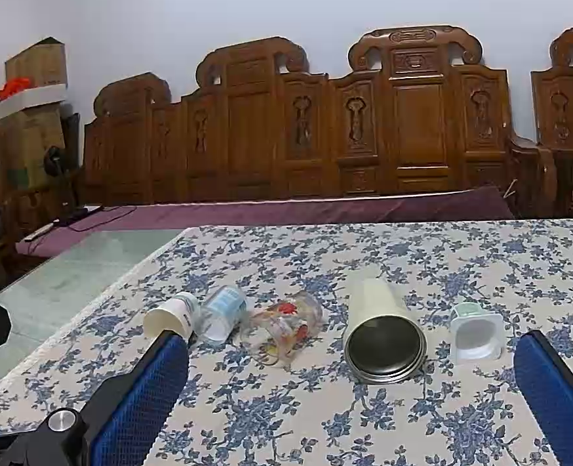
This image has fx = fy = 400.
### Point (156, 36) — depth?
1.78 m

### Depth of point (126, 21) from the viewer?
1.81 m

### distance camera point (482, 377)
0.40 m

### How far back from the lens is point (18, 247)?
1.59 m

